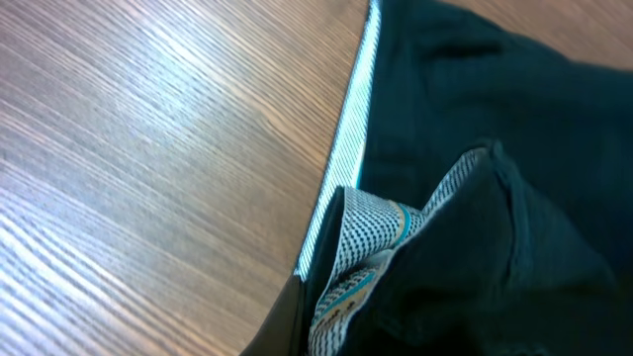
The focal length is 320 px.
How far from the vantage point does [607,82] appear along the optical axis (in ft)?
0.766

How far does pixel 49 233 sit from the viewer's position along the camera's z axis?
179mm

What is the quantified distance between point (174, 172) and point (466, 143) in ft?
0.628

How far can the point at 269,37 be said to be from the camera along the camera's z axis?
0.655ft

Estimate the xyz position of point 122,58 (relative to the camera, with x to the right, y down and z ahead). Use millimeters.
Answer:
(-114, -70, 186)

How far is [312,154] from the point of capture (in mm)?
203

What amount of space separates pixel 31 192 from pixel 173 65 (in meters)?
0.107

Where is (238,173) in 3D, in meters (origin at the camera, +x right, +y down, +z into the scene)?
(-0.048, -0.003, 0.196)

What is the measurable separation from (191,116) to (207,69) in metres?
0.030

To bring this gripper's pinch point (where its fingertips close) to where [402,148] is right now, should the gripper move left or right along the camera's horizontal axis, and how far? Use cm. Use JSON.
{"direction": "right", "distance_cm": 5.8}

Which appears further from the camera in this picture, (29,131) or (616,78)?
(616,78)

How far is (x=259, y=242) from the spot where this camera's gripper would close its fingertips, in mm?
107

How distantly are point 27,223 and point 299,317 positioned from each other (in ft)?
0.632

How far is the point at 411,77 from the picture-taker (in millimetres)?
214

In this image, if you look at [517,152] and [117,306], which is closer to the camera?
[117,306]

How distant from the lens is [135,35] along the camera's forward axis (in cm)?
18.8

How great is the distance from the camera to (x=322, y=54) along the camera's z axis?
20.5cm

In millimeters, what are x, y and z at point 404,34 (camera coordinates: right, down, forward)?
(58, -96, 212)

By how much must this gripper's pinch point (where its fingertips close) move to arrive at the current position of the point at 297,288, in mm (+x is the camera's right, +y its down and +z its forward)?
(-4, -5, -12)

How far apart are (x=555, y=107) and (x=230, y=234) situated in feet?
0.788

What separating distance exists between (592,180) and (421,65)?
0.154 meters

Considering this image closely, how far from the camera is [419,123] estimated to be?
0.707 ft

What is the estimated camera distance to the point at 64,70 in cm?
18.2

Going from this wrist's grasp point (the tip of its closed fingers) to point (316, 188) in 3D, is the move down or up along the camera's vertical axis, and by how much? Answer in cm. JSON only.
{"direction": "up", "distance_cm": 2.8}
